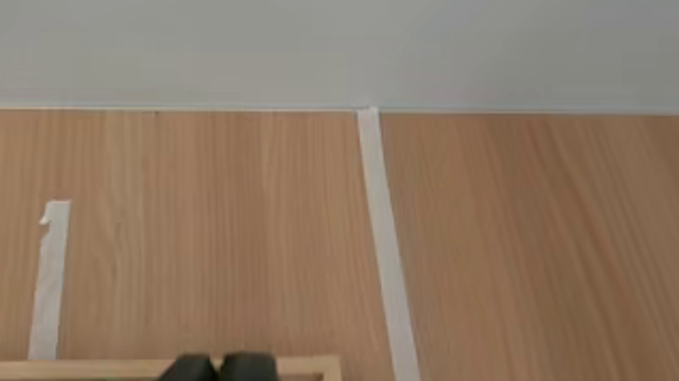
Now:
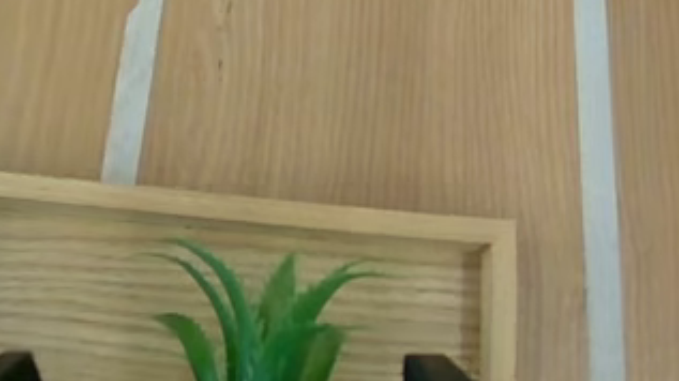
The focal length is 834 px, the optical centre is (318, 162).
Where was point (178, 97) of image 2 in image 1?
[84, 296]
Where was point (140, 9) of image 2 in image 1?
[50, 235]
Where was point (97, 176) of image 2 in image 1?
[25, 358]
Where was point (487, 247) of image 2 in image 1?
[321, 377]
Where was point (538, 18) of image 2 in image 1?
[344, 215]
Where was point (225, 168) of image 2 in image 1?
[124, 345]
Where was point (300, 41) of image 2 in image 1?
[174, 247]
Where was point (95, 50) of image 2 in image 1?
[17, 267]
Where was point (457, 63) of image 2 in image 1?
[289, 252]
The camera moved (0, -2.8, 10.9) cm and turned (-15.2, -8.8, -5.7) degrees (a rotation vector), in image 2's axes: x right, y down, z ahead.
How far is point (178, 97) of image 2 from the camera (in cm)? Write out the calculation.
Match in image 1: (84, 296)
Lens distortion: small
With the camera's turn undone = (84, 296) rotated by (15.2, 8.8, 5.7) degrees = (218, 56)
Disparity in y = 56 - 97 = -41 px
Pixels from centre = 56 - 162 = -106 px
Depth = (focal length · move down - pixels from centre · move ahead) / disparity = (834 · (-2.8) - (-106) · 10.9) / (-41) = (-2335.2 - (-1155.4)) / (-41) = -1179.8 / (-41) = 28.8 cm
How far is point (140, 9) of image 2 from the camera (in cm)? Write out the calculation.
Match in image 1: (50, 235)
Lens distortion: small
With the camera's turn undone = (50, 235) rotated by (15.2, 8.8, 5.7) degrees = (188, -7)
Disparity in x = 188 - 140 = 48 px
Pixels from centre = 188 - 318 = -130 px
Depth = (focal length · move right - pixels from centre · move ahead) / disparity = (834 · 0 - (-130) · 10.9) / 48 = (0 - (-1417)) / 48 = 1417 / 48 = 29.5 cm
